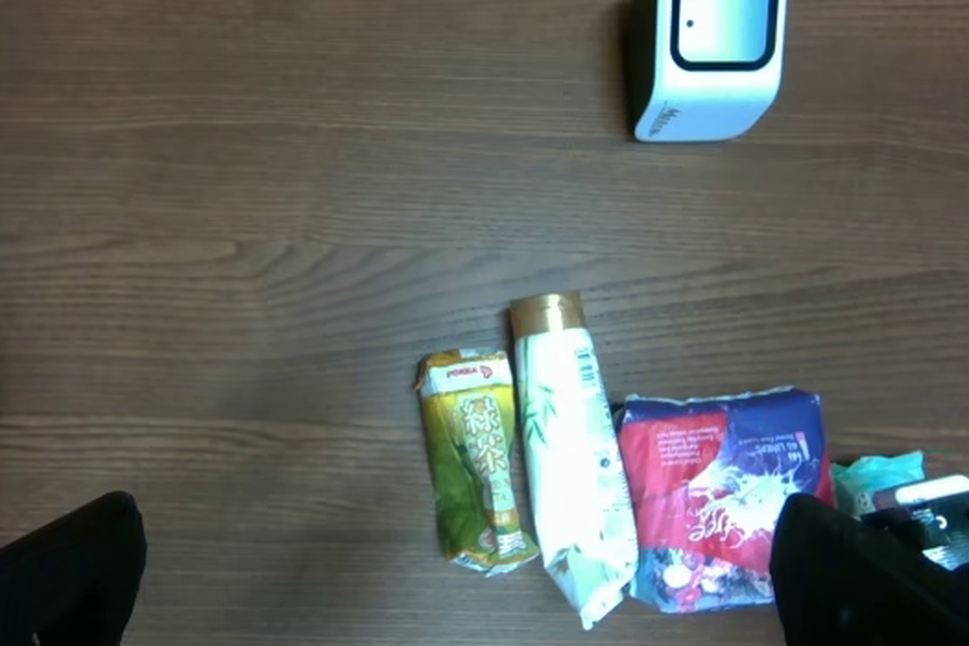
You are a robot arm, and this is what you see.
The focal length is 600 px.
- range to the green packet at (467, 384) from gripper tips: 10.9 inches
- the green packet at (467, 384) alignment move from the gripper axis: right by 0.5 inches, down by 5.1 inches
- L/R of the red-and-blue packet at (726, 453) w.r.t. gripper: right
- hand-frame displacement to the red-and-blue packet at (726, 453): right by 6.6 inches, down by 6.3 inches, forward by 8.5 inches
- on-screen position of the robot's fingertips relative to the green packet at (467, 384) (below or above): below
